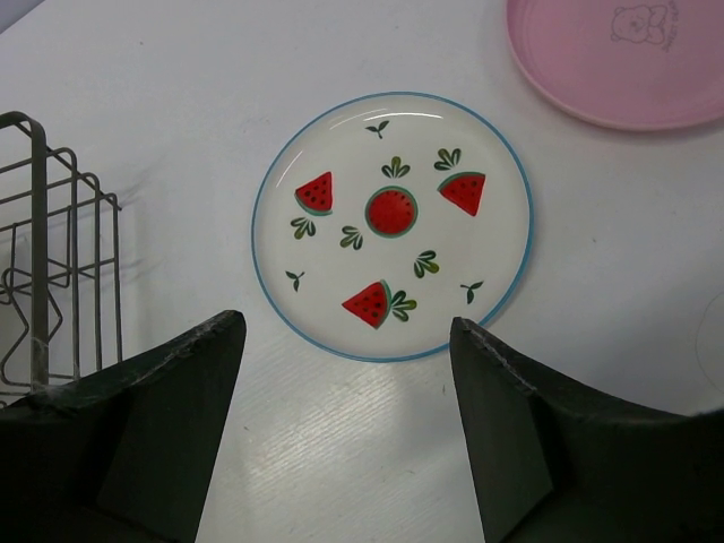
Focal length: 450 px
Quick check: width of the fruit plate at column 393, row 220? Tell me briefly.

Something like 20.6 cm.

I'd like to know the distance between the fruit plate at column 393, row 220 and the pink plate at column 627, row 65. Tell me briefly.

Around 20.7 cm, point to point.

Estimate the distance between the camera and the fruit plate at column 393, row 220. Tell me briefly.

33.2 cm.

